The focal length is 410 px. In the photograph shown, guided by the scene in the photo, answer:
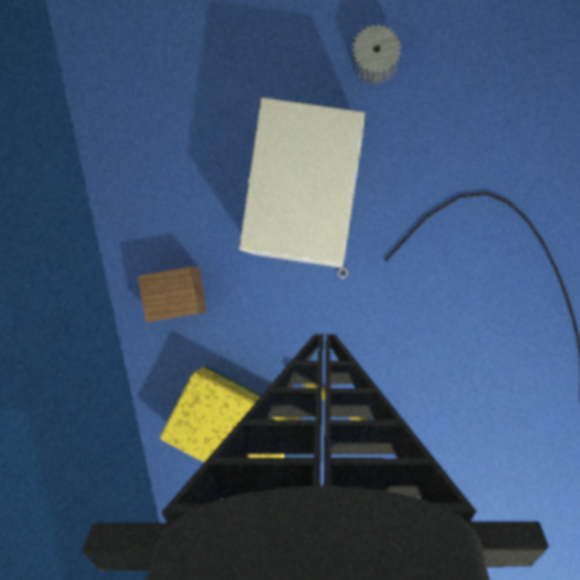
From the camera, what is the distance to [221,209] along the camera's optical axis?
42.3 cm

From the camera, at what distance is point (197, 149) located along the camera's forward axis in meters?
0.43

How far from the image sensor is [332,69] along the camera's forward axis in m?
0.41

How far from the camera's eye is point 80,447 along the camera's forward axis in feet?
3.87

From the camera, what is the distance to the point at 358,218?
402 millimetres

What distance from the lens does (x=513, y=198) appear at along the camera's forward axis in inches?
14.92

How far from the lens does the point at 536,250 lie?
1.234ft

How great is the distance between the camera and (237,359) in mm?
422

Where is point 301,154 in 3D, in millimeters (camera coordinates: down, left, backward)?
(-115, -12, -348)

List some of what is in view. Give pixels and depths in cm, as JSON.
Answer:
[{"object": "box", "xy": [303, 181], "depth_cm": 34.8}, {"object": "block", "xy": [172, 293], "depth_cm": 40.6}, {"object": "gear", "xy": [376, 54], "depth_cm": 37.6}, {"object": "sponge", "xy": [209, 413], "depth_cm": 39.5}]
